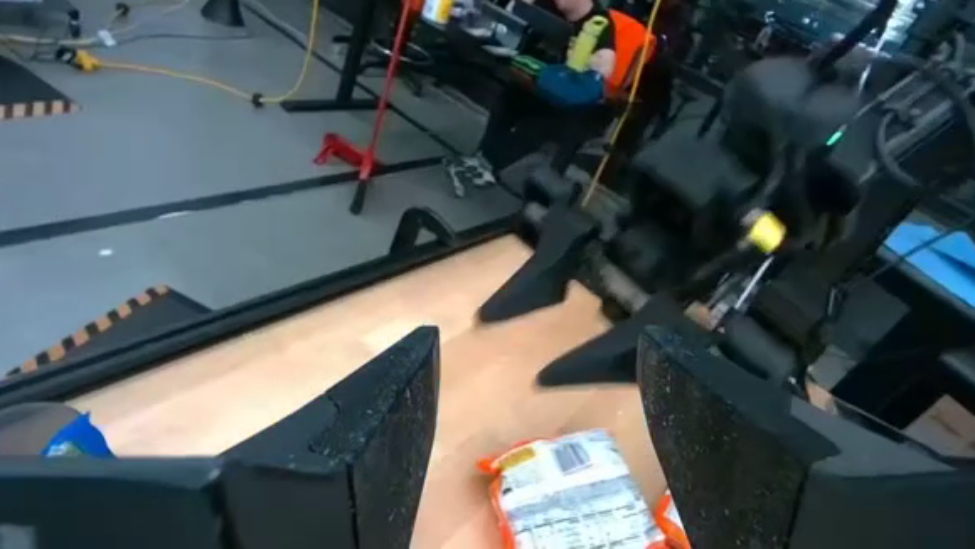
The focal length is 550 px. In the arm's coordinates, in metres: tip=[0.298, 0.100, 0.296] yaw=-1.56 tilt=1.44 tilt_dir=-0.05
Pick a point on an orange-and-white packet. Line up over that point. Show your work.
Orange-and-white packet: at (583, 485)
Spot straight below the gripper: below the image
Error right in the image ≈ 0.171 m
Error up in the image ≈ 0.193 m
Image right, in the arm's axes = (cos(yaw), sin(yaw)) = (cos(-1.56), sin(-1.56)) = (0.011, -1.000)
Image up, in the arm's axes = (-sin(yaw), cos(yaw)) = (1.000, 0.011)
Move = error right × image right + error up × image up = 0.171 × (0.011, -1.000) + 0.193 × (1.000, 0.011) = (0.195, -0.169) m
Target = tip + move = (0.298, 0.100) + (0.195, -0.169) = (0.493, -0.069) m
Length of the move = √(0.195² + (-0.169)²) = 0.258 m
Lined up before the move (within 0.02 m)? 0.258 ≥ 0.02, so no
